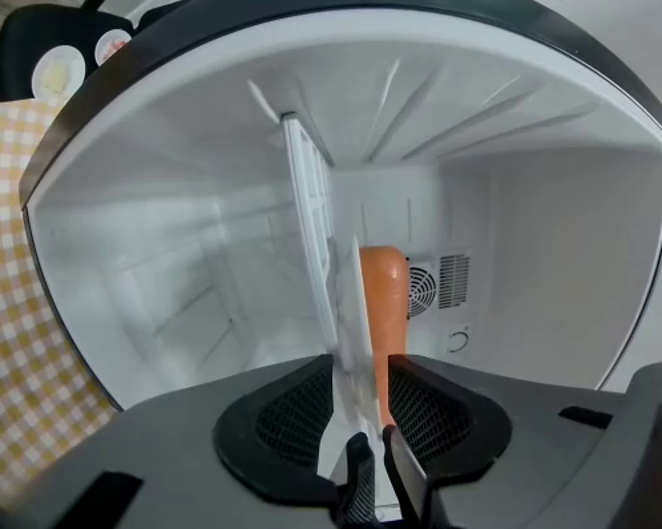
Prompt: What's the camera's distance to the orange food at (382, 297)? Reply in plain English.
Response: The orange food at (382, 297) lies at roughly 4.7 inches from the camera.

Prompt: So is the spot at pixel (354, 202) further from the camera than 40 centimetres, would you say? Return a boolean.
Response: False

